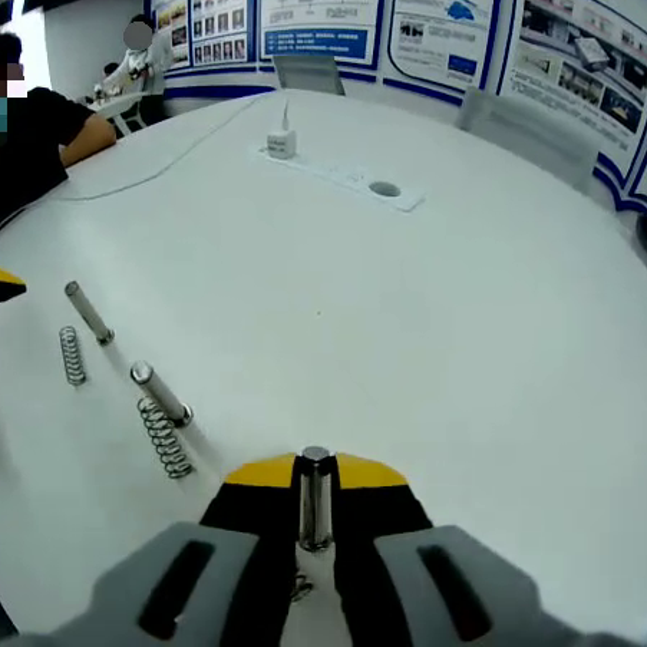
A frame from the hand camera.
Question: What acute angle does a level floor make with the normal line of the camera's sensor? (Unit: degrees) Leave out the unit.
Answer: 52

